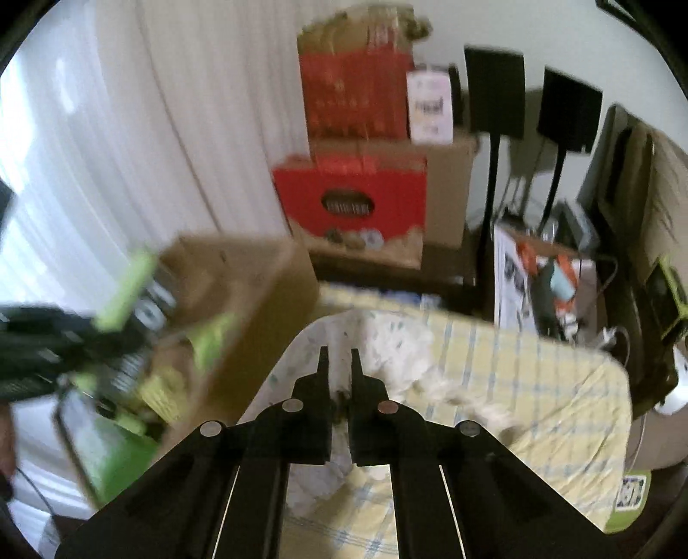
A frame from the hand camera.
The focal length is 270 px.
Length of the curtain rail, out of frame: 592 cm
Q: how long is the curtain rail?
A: The curtain rail is 592 cm long.
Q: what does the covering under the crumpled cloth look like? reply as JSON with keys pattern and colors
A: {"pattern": "checked", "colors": ["pale yellow", "blue", "white"]}
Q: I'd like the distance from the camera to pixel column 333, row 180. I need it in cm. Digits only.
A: 49.4
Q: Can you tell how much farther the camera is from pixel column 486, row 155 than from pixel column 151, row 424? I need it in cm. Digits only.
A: 50.1
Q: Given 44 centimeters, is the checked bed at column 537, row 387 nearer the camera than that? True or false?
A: True.
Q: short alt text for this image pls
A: Robot gripper above a crumpled white cloth
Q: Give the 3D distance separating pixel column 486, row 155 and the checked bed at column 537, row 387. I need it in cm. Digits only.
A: 80.8
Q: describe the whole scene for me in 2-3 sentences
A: A black two-fingered gripper is over a white crumpled cloth lying on a yellow and blue checked surface. An open cardboard box with green items is on the left, next to a white curtain, and another dark gripper reaches in from the left edge. Red and brown boxes are stacked at the back, with two black panels on stands to their right.
